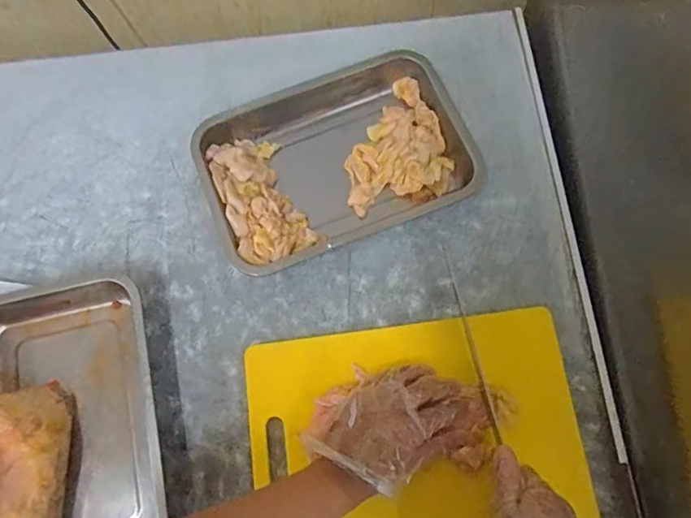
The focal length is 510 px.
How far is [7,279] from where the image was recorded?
0.624 meters

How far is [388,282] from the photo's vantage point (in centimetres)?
60.1

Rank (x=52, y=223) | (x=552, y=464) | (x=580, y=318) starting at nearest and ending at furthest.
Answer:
(x=552, y=464) → (x=580, y=318) → (x=52, y=223)

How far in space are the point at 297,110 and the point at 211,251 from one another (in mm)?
214

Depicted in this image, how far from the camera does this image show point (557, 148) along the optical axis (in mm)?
648

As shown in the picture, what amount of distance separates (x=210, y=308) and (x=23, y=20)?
0.731m

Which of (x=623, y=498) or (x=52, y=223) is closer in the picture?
(x=623, y=498)

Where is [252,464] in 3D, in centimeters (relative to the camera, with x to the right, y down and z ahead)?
(-9.9, 21.9, 53.8)

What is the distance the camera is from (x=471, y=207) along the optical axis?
628 millimetres

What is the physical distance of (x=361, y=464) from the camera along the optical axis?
0.486m

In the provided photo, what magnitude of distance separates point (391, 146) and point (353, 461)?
0.363 metres

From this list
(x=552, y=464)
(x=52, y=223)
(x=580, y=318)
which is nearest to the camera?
(x=552, y=464)

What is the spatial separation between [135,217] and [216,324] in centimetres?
17.8

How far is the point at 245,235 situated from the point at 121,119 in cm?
26.6

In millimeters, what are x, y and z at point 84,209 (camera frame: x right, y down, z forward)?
(-333, -63, 647)

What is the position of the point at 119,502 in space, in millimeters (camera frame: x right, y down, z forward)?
(-247, 267, 555)

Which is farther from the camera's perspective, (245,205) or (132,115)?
(132,115)

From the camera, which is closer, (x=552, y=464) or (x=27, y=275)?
(x=552, y=464)

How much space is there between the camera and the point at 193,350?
588 millimetres

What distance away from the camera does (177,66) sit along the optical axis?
2.304 feet

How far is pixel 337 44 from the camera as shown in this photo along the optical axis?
2.317 ft

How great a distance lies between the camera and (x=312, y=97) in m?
0.658

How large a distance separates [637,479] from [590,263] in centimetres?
23.6
